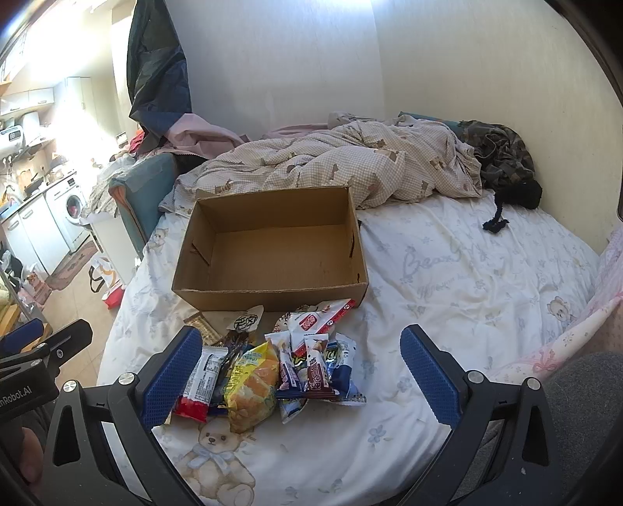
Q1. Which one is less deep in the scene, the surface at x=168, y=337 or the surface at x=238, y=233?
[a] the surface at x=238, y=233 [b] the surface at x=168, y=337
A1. [b] the surface at x=168, y=337

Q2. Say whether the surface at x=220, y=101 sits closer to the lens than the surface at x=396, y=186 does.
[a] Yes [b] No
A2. [b] No

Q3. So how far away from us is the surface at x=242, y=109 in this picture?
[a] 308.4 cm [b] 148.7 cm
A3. [b] 148.7 cm

